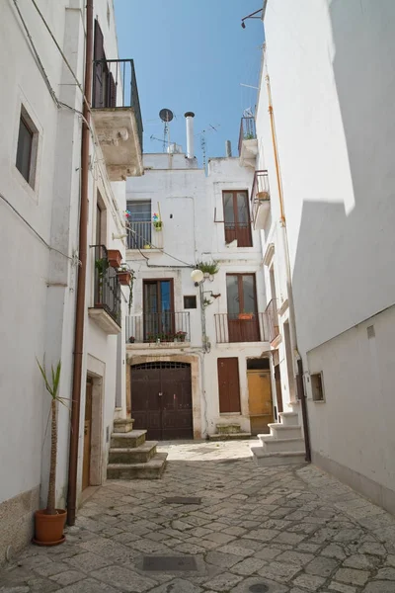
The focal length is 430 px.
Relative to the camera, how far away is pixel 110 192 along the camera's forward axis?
28.8 feet

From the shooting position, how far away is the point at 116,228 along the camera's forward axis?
9.66 metres

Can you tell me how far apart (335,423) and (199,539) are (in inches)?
124

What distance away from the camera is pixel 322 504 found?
5.58 metres

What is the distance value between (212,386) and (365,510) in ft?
31.8

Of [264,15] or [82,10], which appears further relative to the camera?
[264,15]

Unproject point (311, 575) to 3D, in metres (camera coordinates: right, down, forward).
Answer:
(0.92, 2.25, 3.49)

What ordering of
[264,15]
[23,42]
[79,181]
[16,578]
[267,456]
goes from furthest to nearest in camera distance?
1. [264,15]
2. [267,456]
3. [79,181]
4. [23,42]
5. [16,578]

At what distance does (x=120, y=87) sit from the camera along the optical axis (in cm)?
1051

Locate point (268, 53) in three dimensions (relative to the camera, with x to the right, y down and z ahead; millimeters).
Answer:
(1814, -6228, 11125)

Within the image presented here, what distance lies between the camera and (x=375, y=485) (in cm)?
517

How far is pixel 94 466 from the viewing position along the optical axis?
7113 millimetres

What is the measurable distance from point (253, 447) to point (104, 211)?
19.4ft

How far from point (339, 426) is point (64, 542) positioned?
13.6ft

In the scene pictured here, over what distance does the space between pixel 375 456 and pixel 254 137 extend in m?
12.3

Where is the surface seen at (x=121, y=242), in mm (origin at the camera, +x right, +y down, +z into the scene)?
(-1785, -1272, 10234)

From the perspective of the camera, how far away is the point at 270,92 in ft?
37.7

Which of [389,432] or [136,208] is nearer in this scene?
[389,432]

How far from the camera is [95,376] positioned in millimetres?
7137

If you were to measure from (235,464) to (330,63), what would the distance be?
7499 millimetres

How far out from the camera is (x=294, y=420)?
9461mm

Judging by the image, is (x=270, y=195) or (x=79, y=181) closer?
(x=79, y=181)

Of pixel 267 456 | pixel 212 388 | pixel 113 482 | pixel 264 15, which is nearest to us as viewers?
pixel 113 482
